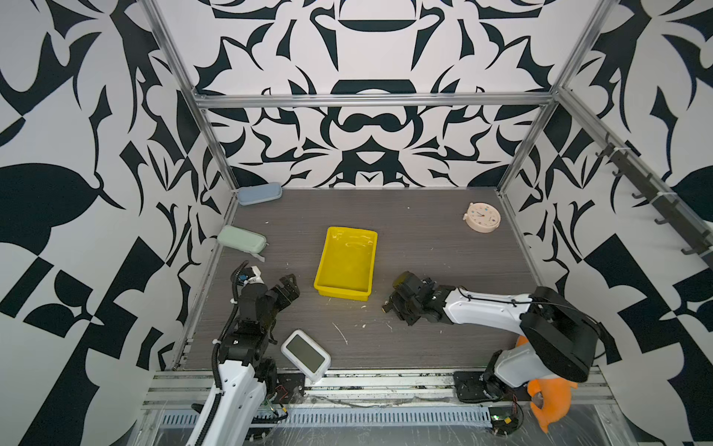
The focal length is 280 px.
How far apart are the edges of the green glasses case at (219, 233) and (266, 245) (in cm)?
18.8
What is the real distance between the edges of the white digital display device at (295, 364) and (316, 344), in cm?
7.2
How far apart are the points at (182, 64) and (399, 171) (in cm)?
84.6
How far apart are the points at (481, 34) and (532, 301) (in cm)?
75.0
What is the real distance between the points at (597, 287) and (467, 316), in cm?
44.8
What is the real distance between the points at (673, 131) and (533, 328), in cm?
56.0
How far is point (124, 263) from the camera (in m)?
0.68
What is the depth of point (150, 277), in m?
0.78
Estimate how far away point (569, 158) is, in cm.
89.3
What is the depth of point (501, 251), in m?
1.07
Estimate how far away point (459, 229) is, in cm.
110.3
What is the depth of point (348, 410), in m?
0.72
